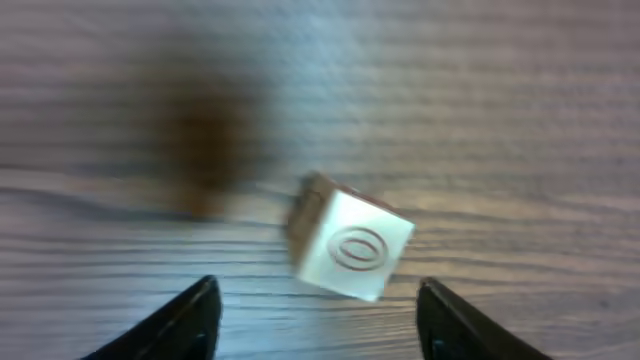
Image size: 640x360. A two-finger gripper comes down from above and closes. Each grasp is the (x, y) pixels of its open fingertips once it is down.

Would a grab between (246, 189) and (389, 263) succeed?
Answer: Yes

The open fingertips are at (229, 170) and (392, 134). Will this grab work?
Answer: No

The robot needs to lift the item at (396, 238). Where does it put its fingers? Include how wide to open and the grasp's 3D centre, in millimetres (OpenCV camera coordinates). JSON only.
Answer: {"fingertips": [[227, 192], [414, 239]], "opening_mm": 73, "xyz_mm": [4, 14, 116]}

